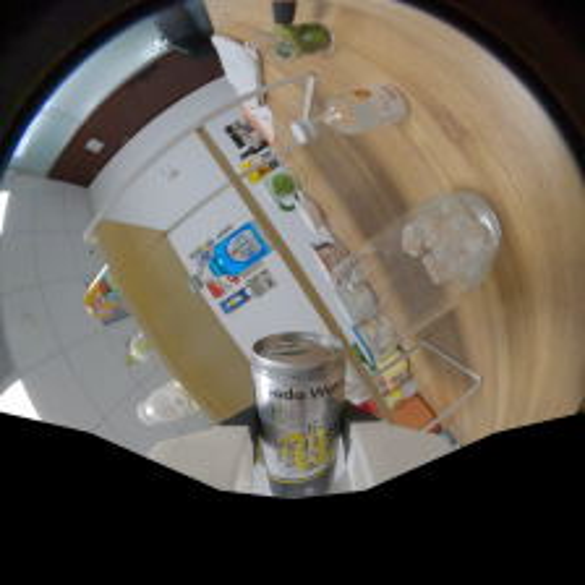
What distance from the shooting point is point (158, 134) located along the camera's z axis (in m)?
1.806

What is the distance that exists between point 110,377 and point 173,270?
1.776 meters

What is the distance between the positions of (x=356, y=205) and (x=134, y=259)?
357 mm

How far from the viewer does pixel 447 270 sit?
10.7cm

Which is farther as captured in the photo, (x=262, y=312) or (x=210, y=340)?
(x=262, y=312)

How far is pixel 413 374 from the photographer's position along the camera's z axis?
0.662m

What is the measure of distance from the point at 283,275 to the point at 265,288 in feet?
0.672

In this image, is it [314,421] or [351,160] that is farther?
[351,160]

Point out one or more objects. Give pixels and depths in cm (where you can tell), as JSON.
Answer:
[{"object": "wooden counter", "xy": [523, 118]}, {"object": "soda can", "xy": [299, 413], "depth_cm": 9.7}, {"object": "ice-filled glass", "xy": [450, 244]}]

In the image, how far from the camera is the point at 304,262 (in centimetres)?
203.8

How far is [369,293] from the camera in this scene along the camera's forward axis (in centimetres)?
11.2

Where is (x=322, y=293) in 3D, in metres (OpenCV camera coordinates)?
(0.274, -0.003, 2.082)

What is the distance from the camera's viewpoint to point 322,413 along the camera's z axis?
10.0 centimetres

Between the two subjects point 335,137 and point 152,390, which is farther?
point 152,390

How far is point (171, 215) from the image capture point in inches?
76.93

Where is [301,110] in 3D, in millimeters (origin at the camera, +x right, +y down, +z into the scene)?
(14, -293, 275)

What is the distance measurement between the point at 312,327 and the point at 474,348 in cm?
191.4

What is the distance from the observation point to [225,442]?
0.080 metres
